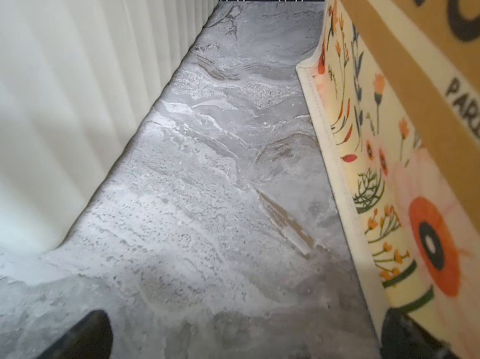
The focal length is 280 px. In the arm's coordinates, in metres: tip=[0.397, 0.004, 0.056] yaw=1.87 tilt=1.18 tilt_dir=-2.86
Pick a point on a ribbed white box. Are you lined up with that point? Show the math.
Ribbed white box: at (26, 83)
Spot straight below the gripper: (246, 355)
Gap right in the picture ≈ -0.089 m
Gap up in the picture ≈ 0.074 m
Picture right, in the arm's axes = (cos(yaw), sin(yaw)) = (cos(1.87), sin(1.87)) = (-0.295, 0.956)
Picture up, in the arm's axes = (-sin(yaw), cos(yaw)) = (-0.956, -0.295)
Move = gap right · picture right + gap up · picture up = -0.089 · (-0.295, 0.956) + 0.074 · (-0.956, -0.295) = (-0.044, -0.107) m
Goal = tip + move = (0.397, 0.004) + (-0.044, -0.107) = (0.353, -0.103) m
Distance to move = √((-0.044)² + (-0.107)²) = 0.116 m
Lined up (within 0.02 m)? 0.116 ≥ 0.02, so no
